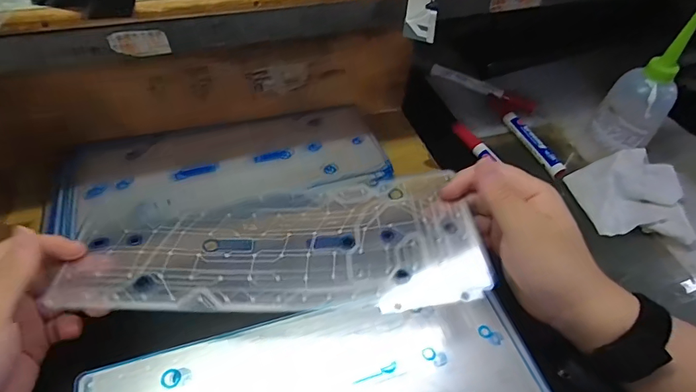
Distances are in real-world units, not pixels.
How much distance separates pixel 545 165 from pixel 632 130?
0.297ft

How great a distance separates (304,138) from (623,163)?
34.1 centimetres

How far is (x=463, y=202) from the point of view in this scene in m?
0.325

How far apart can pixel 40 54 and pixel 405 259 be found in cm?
33.0

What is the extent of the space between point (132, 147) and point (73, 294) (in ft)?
0.694

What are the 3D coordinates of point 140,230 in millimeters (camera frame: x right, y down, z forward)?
(-148, 24, 306)

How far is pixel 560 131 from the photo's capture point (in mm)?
533

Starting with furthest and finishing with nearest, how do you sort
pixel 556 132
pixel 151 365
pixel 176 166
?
pixel 556 132 → pixel 176 166 → pixel 151 365

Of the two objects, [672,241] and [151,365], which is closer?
[151,365]

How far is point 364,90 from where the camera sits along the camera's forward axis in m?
0.478

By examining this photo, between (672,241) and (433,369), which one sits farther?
(672,241)

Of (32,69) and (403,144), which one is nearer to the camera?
(32,69)

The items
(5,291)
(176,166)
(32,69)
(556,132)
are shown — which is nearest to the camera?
(5,291)

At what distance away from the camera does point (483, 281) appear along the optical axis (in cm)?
28.3

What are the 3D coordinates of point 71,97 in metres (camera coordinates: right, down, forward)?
(-0.245, -0.088, 0.380)

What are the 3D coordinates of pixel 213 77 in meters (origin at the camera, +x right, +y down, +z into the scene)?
(-0.133, -0.117, 0.424)

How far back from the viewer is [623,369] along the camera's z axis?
0.947ft

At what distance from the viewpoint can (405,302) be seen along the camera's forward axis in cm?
28.2

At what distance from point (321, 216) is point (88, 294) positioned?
6.36 inches

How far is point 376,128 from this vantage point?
494mm

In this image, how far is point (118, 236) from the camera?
0.983 ft

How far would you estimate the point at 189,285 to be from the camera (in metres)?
0.280

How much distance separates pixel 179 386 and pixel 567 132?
49.5cm
